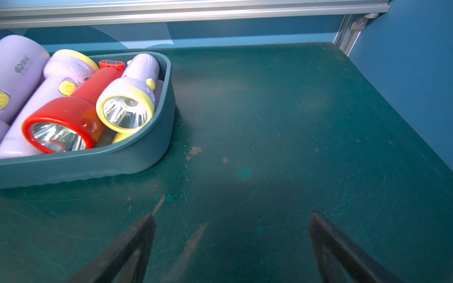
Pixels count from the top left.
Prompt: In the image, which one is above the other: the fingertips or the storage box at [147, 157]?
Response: the storage box at [147, 157]

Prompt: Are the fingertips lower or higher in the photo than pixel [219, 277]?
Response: higher

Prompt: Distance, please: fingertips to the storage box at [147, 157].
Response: approx. 121 millimetres

